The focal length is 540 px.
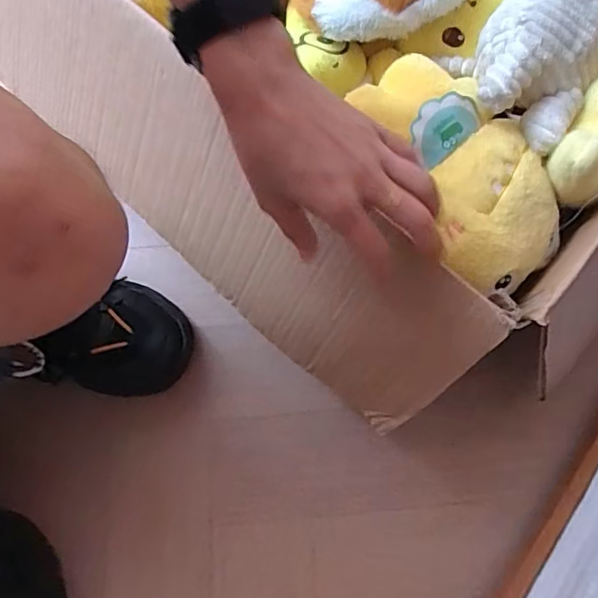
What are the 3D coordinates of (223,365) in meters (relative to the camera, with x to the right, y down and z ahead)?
(-0.081, 0.070, 0.620)

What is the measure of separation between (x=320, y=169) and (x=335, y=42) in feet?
0.77

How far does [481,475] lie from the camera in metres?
0.57

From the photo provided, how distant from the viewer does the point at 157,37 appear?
16.96 inches

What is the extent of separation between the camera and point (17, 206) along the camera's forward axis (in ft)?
0.57

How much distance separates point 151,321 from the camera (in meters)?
0.57

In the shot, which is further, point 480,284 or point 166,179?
point 166,179

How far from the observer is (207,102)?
1.395 ft

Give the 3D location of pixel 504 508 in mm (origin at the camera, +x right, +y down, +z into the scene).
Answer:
(211, 211, 567)

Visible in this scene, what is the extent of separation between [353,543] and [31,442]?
13.48 inches

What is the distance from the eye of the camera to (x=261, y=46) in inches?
11.29

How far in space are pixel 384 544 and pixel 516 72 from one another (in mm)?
465

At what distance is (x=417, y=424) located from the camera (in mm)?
588

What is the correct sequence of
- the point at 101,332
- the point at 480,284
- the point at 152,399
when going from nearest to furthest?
the point at 480,284 → the point at 101,332 → the point at 152,399

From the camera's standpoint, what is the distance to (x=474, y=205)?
386mm

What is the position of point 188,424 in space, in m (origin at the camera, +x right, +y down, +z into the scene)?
(-0.115, 0.129, 0.609)

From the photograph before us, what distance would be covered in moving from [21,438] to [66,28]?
1.335ft

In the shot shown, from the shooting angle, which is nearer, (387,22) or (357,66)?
(387,22)

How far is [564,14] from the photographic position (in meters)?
0.39

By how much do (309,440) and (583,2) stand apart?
0.49 m

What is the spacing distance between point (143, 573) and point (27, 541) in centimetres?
11.5

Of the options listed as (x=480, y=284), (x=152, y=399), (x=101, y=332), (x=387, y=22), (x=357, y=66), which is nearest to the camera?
(x=480, y=284)

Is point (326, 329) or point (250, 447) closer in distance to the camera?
point (326, 329)
